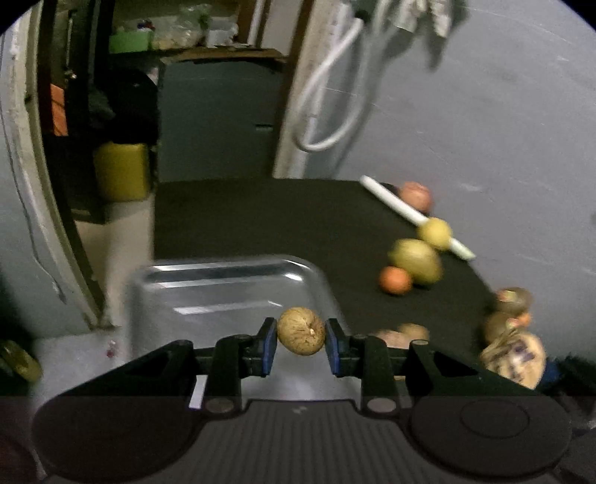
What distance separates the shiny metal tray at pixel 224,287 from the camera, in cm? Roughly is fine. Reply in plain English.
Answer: Seen from the camera, the shiny metal tray at pixel 224,287 lies at a depth of 28 centimetres.
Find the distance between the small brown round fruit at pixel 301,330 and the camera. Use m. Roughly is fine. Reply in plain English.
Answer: The range from the camera to the small brown round fruit at pixel 301,330 is 0.15 metres.
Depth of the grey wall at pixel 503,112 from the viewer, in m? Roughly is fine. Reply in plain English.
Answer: Measured from the camera, the grey wall at pixel 503,112 is 0.31 metres away.
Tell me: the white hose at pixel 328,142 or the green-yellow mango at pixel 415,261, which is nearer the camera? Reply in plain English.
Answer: Weighing the white hose at pixel 328,142 against the green-yellow mango at pixel 415,261 for camera distance, the nearer is the green-yellow mango.
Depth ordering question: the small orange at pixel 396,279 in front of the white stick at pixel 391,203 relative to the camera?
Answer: Yep
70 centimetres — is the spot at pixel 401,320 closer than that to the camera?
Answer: Yep
